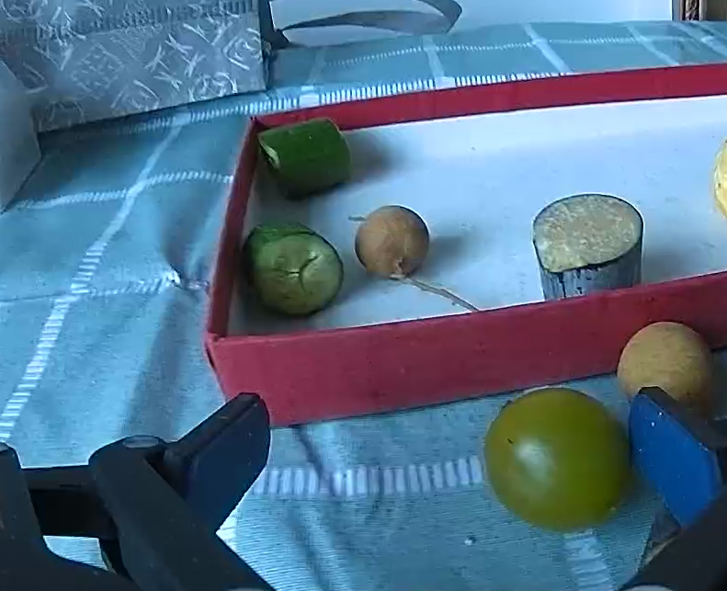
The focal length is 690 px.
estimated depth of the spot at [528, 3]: 716 millimetres
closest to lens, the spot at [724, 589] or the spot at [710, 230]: the spot at [724, 589]
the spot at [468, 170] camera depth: 324 millimetres
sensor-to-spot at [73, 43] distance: 436 millimetres
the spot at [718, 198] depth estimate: 260 millimetres
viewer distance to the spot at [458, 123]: 347 millimetres
